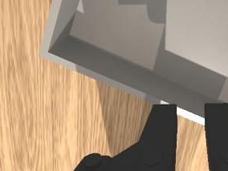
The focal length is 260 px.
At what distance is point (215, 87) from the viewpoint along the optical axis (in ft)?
0.724

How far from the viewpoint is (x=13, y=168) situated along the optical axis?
35.2 centimetres

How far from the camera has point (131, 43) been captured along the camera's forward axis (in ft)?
0.734

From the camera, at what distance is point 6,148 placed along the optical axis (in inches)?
13.31

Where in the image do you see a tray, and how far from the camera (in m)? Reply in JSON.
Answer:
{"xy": [184, 24], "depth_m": 0.200}

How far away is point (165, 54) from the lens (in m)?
0.219

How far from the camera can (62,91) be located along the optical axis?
0.276 m

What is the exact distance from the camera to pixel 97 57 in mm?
226

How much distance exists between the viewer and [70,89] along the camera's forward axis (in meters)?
0.272
